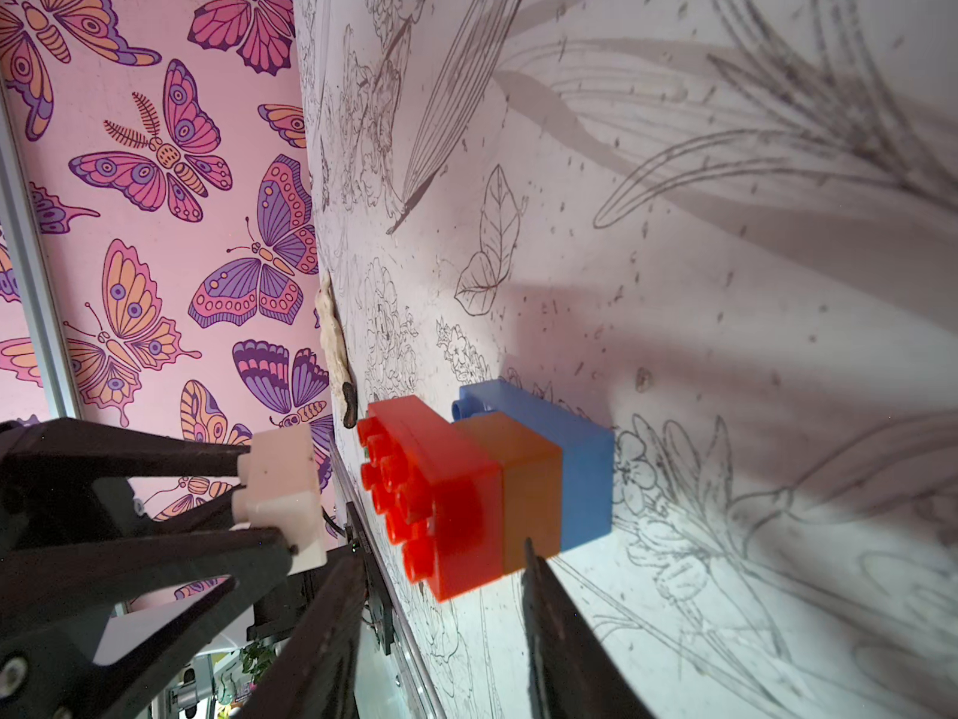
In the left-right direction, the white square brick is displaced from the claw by 4.7 centimeters to the left.
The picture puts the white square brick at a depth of 12.2 centimeters.
